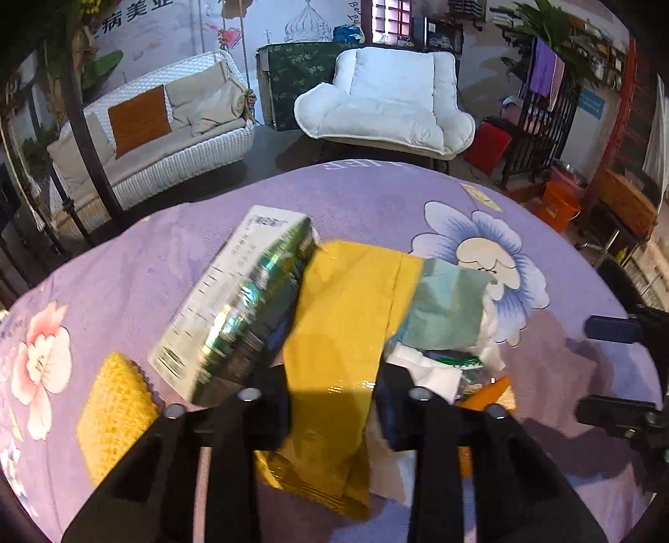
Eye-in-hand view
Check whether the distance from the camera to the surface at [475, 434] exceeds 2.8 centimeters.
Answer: Yes
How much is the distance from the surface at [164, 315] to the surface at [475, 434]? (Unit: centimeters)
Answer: 19.6 centimeters
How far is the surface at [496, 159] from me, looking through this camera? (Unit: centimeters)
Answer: 123.3 centimeters
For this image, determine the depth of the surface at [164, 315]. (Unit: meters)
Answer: 0.158 meters
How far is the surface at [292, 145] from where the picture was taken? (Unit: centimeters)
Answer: 149.4 centimeters
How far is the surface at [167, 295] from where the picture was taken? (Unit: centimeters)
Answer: 16.6 centimeters
